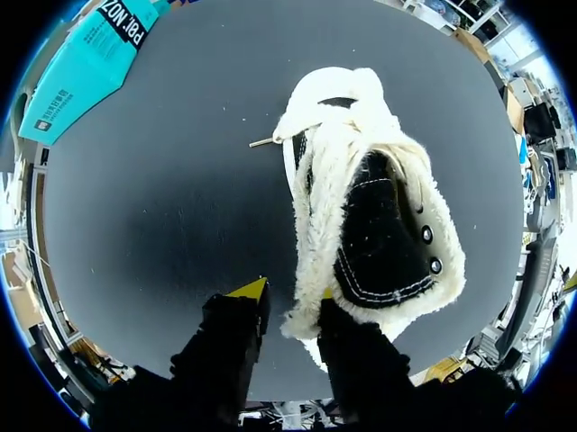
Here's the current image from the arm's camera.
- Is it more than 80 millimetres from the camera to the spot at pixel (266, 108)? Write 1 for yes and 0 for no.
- 1
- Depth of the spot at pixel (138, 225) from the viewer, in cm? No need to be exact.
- The camera is 16 centimetres from the spot at pixel (138, 225).
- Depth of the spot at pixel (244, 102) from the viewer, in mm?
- I'd estimate 159 millimetres.
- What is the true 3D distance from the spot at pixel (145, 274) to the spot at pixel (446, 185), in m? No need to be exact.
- About 0.35 metres.
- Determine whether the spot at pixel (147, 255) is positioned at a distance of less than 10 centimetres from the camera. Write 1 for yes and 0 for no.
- 0
